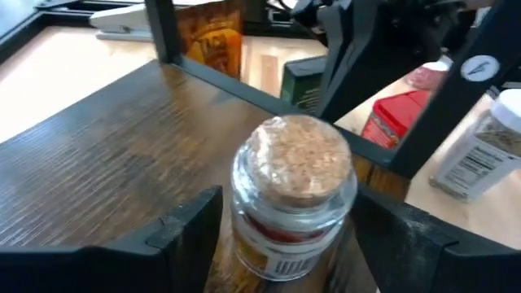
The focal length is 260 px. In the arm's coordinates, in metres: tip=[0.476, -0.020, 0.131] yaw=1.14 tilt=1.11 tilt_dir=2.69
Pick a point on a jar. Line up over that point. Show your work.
Jar: pixel (294, 176)
Where the gripper would land: (286, 194)
Error right in the picture ≈ -0.002 m
Error up in the picture ≈ -0.015 m (measured parallel to the ground, though from here the point appears above the landing spot)
Picture right, in the arm's axes = (cos(yaw), sin(yaw)) = (cos(1.14), sin(1.14)) = (0.418, 0.909)
Picture up, in the arm's axes = (-sin(yaw), cos(yaw)) = (-0.909, 0.418)
Move = error right × picture right + error up × picture up = -0.002 × (0.418, 0.909) + (-0.015) × (-0.909, 0.418) = (0.013, -0.008) m
New position = tip + move = (0.476, -0.020) + (0.013, -0.008) = (0.489, -0.028) m
Distance to move = √(0.013² + (-0.008)²) = 0.015 m
Lined up to begin with (within 0.02 m)? 0.015 < 0.02, so yes
